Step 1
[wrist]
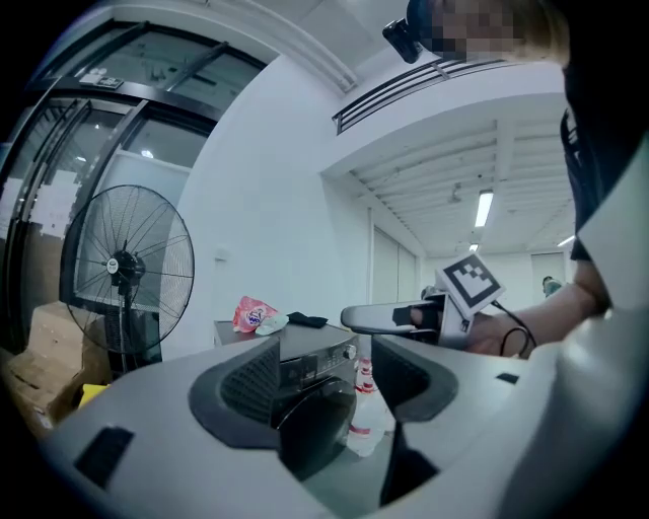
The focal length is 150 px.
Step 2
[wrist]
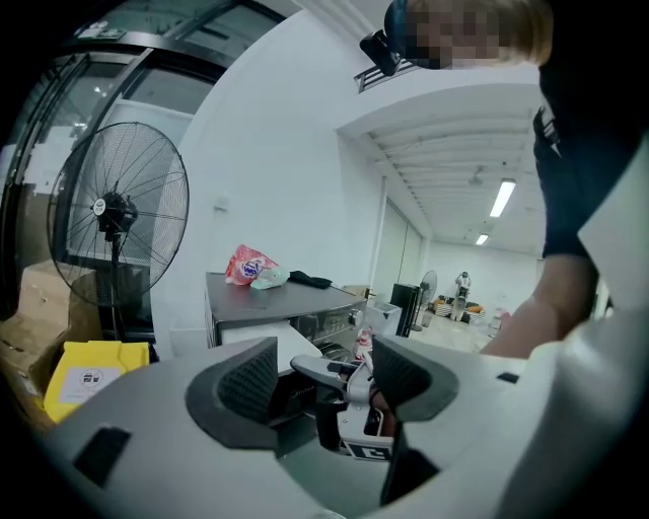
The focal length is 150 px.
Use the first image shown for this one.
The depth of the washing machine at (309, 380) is 0.46 m.
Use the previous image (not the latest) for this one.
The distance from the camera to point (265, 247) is 1.23 m.
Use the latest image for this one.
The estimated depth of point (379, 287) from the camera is 2.85 m.
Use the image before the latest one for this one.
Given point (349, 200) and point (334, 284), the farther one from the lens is point (349, 200).
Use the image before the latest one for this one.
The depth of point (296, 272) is 1.43 m.
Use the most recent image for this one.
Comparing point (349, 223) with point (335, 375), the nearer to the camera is point (335, 375).
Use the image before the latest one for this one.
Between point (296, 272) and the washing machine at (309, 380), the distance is 1.04 m.
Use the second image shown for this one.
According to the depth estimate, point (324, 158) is 1.38 m from the camera.
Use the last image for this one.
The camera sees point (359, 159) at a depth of 1.77 m.
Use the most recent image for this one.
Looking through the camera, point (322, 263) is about 1.55 m away.
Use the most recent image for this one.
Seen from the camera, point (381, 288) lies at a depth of 2.94 m.
